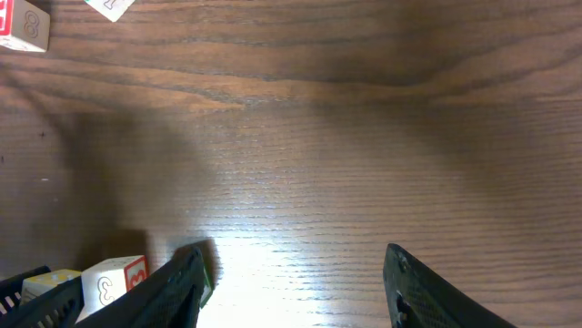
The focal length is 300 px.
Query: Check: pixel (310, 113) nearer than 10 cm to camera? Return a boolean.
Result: False
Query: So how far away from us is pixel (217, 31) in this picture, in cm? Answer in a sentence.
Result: Pixel (217, 31) sits 22.5 cm from the camera.
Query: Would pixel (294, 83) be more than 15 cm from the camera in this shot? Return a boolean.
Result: True
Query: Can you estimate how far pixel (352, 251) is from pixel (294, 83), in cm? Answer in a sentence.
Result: The distance of pixel (294, 83) from pixel (352, 251) is about 13.4 cm.
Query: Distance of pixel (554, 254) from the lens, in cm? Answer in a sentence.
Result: The distance between the lens and pixel (554, 254) is 21.6 cm.
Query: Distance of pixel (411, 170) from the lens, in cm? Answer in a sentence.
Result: Relative to the camera, pixel (411, 170) sits at a depth of 22.0 cm.
